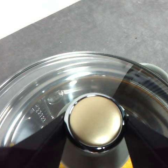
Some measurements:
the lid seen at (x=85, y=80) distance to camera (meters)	0.200
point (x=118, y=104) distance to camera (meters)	0.112
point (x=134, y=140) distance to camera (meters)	0.096
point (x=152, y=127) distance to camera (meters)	0.180
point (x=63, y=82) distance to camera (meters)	0.199
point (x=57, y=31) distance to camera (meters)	0.513
